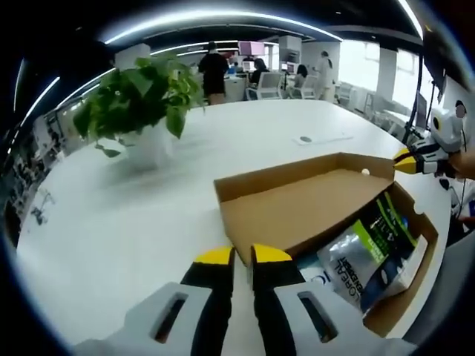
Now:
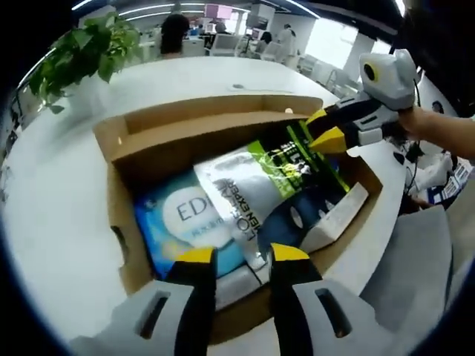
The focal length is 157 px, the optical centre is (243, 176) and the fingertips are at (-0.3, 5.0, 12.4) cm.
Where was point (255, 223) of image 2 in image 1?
[360, 288]
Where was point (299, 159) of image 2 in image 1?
[385, 228]
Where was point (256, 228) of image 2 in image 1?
[360, 292]
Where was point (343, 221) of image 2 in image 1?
[412, 271]
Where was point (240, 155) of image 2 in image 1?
[348, 235]
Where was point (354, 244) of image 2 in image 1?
[420, 289]
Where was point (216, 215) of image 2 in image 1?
[333, 287]
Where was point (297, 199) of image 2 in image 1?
[385, 263]
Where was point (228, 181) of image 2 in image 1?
[343, 260]
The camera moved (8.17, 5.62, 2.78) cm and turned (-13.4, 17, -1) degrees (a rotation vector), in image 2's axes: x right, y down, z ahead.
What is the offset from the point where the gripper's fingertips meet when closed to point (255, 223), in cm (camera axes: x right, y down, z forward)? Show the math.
In image 1: (360, 288)
Lens distortion: too large to triangulate
Depth ≈ 14.1 cm
Right of the camera = (x - centre x) · depth / focal length = (255 - 243) · 14.1 / 157 = 1.1 cm
Down from the camera = (y - centre y) · depth / focal length = (223 - 176) · 14.1 / 157 = 4.2 cm
From the fingertips = (right, down, depth) - fingertips = (1.1, 4.2, 14.1) - (-0.3, 5.0, 12.4) = (1.4, -0.8, 1.7) cm
If I closed now, would that point be between the fingertips? no
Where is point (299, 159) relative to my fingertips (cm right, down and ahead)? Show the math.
In image 1: (385, 228)
Lens distortion: too large to triangulate
Depth ≈ 18.4 cm
Right of the camera ≈ 6.9 cm
Down from the camera ≈ -2.1 cm
From the fingertips = (right, down, depth) - fingertips = (6.9, -2.1, 18.4) - (-0.3, 5.0, 12.4) = (7.2, -7.1, 6.0) cm
If I closed now, would that point be between the fingertips? no
